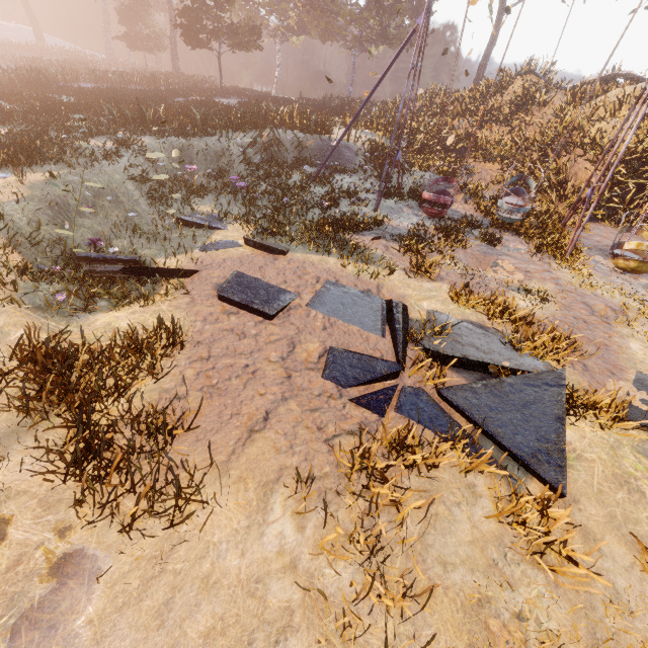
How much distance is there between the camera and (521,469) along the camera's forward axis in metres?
4.15

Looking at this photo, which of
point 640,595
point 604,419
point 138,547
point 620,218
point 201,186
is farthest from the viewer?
point 620,218

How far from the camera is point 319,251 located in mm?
8445

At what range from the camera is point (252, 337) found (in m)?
5.65

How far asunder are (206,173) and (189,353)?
1048 cm

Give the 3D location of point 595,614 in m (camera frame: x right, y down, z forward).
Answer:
(2.47, 2.64, 2.95)

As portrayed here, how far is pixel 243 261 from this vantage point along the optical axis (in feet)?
25.4

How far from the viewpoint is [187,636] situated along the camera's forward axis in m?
2.45

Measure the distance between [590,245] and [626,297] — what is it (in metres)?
4.39

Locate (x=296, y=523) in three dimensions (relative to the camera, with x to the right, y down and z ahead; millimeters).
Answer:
(-268, 1923, 3115)

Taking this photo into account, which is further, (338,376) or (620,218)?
(620,218)

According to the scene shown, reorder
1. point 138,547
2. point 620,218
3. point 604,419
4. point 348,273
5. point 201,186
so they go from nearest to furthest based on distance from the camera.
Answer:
1. point 138,547
2. point 604,419
3. point 348,273
4. point 201,186
5. point 620,218

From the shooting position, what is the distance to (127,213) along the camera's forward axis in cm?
878

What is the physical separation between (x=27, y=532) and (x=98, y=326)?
345 centimetres

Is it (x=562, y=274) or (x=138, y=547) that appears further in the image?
(x=562, y=274)

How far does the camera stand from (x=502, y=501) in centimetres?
377

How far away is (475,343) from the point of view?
578cm

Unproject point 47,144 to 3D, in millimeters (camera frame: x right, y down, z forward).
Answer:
(-8627, -5599, 10094)

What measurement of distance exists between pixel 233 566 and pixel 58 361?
11.0 ft

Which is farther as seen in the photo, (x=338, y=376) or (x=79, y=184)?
(x=79, y=184)

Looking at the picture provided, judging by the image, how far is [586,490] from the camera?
157 inches

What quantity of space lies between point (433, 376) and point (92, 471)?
438 cm

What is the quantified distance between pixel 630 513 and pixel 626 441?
3.90 feet
